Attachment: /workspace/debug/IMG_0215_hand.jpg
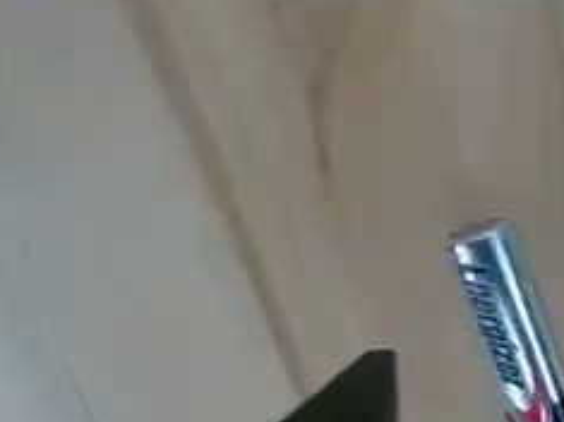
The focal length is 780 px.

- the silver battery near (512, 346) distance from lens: 15 cm
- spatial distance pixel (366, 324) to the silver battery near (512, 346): 3 cm
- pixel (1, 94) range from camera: 17 cm
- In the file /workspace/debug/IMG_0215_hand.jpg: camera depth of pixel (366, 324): 16 cm
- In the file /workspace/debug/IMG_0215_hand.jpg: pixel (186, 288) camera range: 17 cm
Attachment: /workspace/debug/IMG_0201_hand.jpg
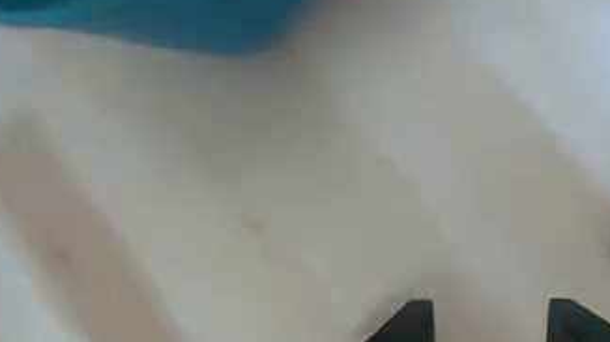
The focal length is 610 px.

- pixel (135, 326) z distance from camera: 23 cm
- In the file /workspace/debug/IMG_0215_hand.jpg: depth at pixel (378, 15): 15 cm
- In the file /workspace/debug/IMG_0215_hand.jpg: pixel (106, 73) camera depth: 17 cm
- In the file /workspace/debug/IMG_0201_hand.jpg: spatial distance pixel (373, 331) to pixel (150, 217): 9 cm
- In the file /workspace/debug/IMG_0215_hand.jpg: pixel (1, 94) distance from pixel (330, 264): 7 cm
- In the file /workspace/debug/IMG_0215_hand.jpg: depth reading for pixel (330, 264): 16 cm
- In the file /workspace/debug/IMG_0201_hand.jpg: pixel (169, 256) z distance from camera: 23 cm
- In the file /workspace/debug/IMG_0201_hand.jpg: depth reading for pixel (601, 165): 16 cm
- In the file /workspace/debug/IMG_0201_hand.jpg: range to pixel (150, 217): 23 cm
